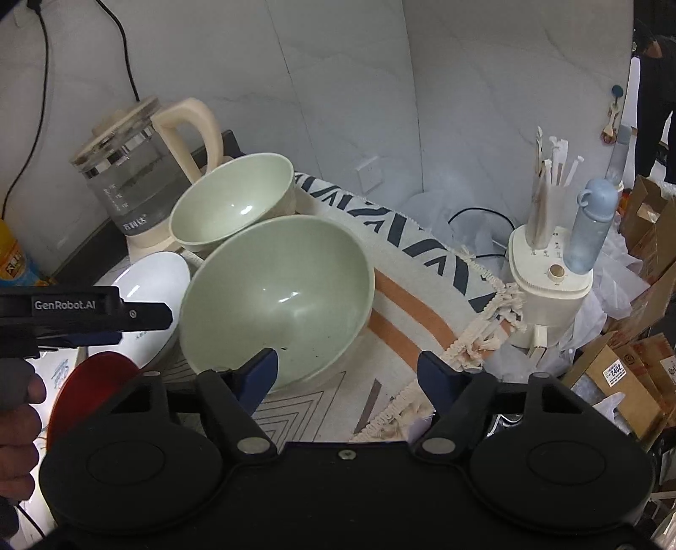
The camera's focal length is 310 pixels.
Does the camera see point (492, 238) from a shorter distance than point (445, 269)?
nope

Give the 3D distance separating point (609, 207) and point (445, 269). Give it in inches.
14.5

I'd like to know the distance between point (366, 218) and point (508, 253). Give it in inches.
16.3

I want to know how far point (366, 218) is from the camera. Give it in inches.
13.2

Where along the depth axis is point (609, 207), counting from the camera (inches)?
14.6

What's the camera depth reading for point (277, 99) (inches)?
21.8

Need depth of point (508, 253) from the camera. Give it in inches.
23.5

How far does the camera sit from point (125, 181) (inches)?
11.6

